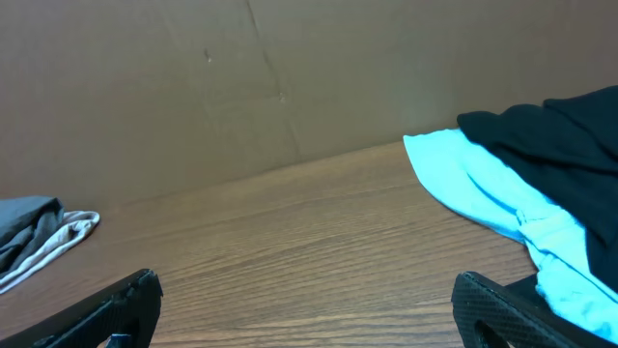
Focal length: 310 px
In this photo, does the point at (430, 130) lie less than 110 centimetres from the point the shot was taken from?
yes
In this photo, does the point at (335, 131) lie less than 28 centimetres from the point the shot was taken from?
no
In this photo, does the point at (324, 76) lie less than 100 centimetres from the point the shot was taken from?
yes
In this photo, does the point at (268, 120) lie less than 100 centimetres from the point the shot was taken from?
yes
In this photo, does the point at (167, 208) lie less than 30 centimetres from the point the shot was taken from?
no
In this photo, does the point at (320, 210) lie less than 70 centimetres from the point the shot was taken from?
yes
